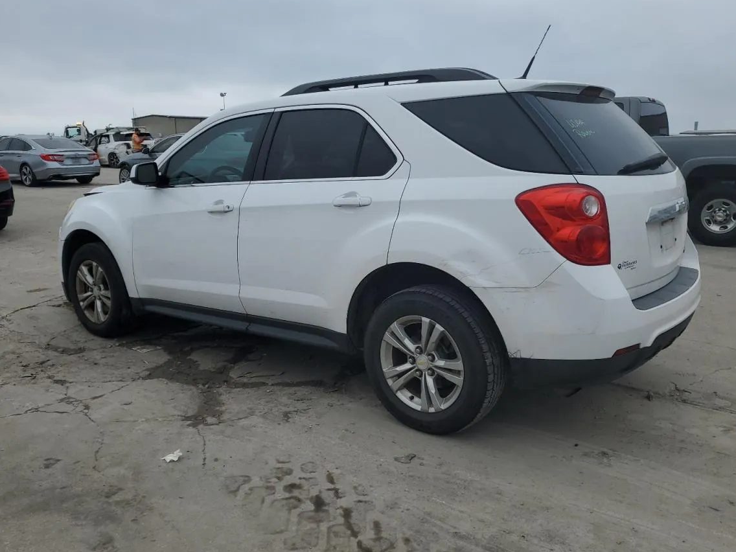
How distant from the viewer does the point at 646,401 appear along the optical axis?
12.7ft

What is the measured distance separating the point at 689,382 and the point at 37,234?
31.5ft

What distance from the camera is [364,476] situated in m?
3.06

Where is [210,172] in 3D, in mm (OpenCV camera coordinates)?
(-1043, -692, 4342)

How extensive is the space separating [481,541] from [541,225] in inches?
53.4

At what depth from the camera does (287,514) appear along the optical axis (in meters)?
2.77

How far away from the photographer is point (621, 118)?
3.66 meters

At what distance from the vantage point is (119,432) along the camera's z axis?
3.55 m

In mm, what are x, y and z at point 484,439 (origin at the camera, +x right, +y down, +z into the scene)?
(607, 853, 3430)

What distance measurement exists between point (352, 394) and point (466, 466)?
1059 millimetres

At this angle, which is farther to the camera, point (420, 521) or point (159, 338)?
point (159, 338)

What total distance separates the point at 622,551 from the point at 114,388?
3081mm

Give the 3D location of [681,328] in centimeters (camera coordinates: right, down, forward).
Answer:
(164, 27, 340)

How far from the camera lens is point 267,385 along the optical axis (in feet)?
13.7

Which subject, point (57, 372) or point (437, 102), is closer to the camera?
point (437, 102)

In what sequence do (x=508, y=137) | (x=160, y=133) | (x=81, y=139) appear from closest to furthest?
1. (x=508, y=137)
2. (x=81, y=139)
3. (x=160, y=133)

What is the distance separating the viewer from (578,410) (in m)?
3.79

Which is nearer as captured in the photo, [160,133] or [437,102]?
[437,102]

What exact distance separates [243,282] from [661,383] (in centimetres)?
270

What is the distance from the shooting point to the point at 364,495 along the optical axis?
9.52 ft

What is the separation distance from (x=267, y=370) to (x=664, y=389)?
100 inches

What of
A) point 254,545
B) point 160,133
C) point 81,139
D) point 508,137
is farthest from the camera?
point 160,133

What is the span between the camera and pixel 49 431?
140 inches
